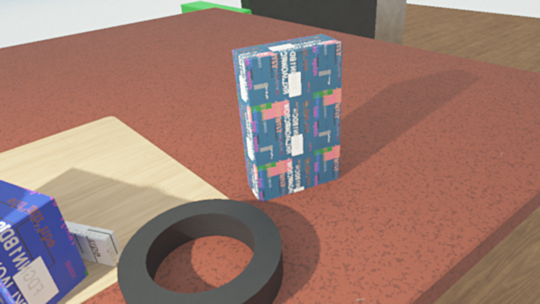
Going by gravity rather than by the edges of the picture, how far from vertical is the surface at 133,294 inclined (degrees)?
90
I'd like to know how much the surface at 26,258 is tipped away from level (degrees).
90
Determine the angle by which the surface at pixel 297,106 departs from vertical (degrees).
0
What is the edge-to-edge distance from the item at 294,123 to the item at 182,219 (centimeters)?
3
